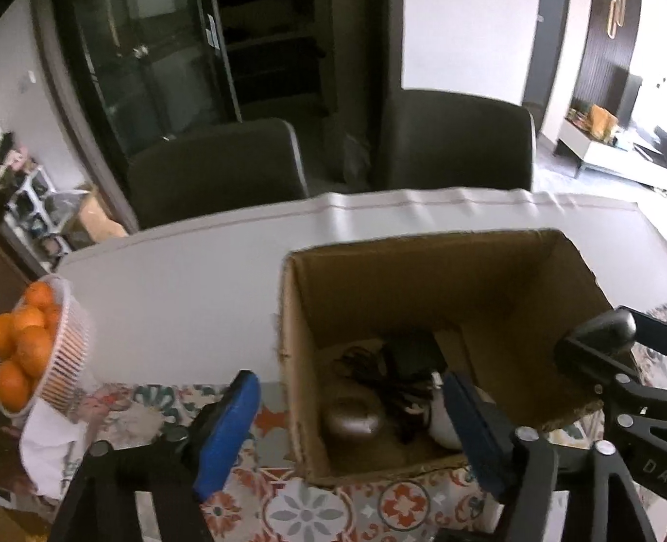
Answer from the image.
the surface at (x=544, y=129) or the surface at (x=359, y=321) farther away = surface at (x=544, y=129)
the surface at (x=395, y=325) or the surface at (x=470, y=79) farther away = surface at (x=470, y=79)
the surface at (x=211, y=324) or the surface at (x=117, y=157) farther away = surface at (x=117, y=157)
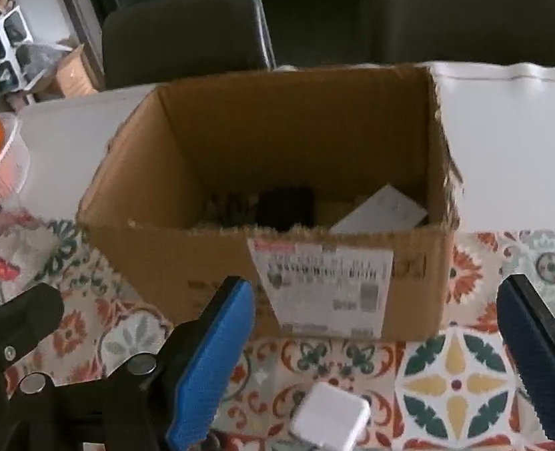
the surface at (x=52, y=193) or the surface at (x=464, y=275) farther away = surface at (x=52, y=193)
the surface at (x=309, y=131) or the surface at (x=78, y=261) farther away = surface at (x=78, y=261)
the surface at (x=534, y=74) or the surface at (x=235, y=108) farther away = surface at (x=534, y=74)
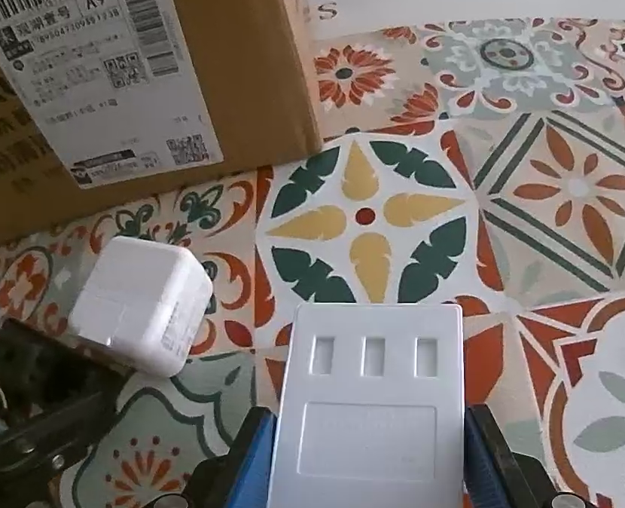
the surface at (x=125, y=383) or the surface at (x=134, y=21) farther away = surface at (x=125, y=383)
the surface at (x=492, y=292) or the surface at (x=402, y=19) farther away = surface at (x=402, y=19)
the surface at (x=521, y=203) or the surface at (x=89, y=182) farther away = surface at (x=89, y=182)
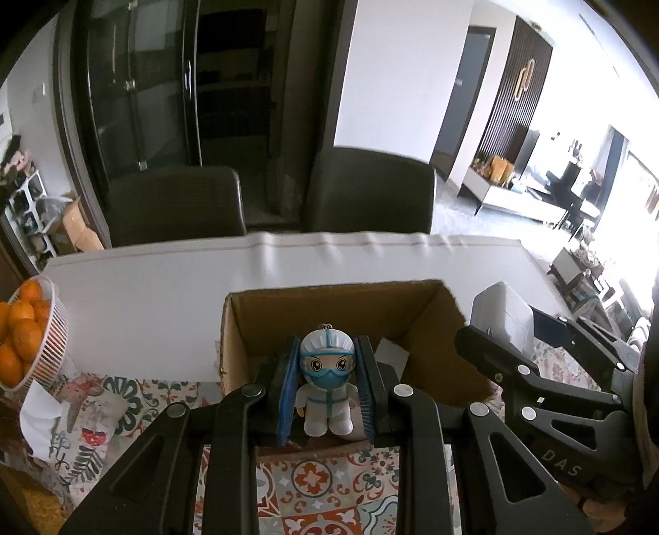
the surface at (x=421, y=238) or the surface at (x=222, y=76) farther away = surface at (x=222, y=76)
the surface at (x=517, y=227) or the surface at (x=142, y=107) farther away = surface at (x=517, y=227)
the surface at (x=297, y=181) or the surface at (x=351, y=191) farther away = surface at (x=297, y=181)
